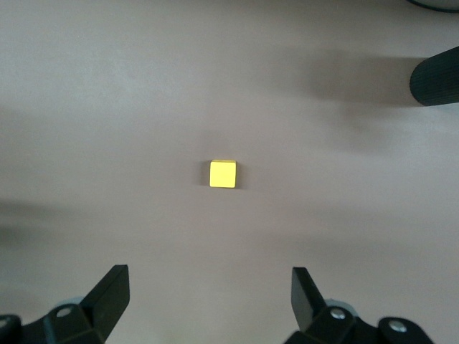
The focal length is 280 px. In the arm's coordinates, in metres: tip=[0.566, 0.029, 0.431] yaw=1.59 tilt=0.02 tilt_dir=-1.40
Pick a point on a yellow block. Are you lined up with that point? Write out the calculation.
Yellow block: pixel (222, 168)
Where the gripper would land: (228, 180)
Gap right in the picture ≈ -0.011 m
Gap up in the picture ≈ 0.023 m
Picture right, in the arm's axes = (cos(yaw), sin(yaw)) = (cos(1.59), sin(1.59)) = (-0.019, 1.000)
Picture up, in the arm's axes = (-sin(yaw), cos(yaw)) = (-1.000, -0.019)
Move = gap right × picture right + gap up × picture up = -0.011 × (-0.019, 1.000) + 0.023 × (-1.000, -0.019) = (-0.023, -0.011) m
Target = tip + move = (0.566, 0.029) + (-0.023, -0.011) = (0.543, 0.018) m
Length of the move = √((-0.023)² + (-0.011)²) = 0.025 m
Lined up (within 0.02 m)? 0.025 ≥ 0.02, so no
